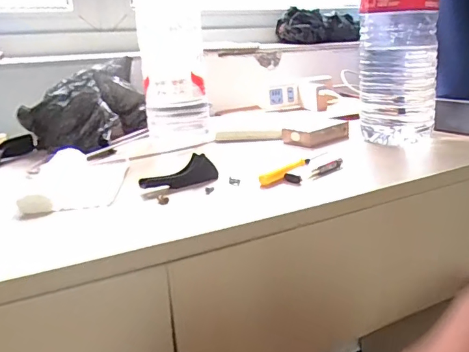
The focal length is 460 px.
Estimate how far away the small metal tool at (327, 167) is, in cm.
52.7
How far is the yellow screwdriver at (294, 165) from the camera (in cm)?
52.6
